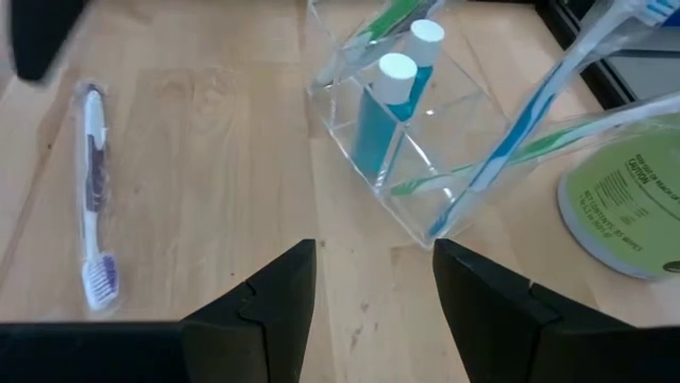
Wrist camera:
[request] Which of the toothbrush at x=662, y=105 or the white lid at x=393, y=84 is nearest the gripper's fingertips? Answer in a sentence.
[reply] Between the white lid at x=393, y=84 and the toothbrush at x=662, y=105, the end-of-arm tool is nearest to the white lid.
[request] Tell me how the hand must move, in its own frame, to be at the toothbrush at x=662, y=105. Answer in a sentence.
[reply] In the end effector's own frame, reaching the toothbrush at x=662, y=105 takes a move of 13.9 cm right, 3.8 cm up and 6.7 cm forward.
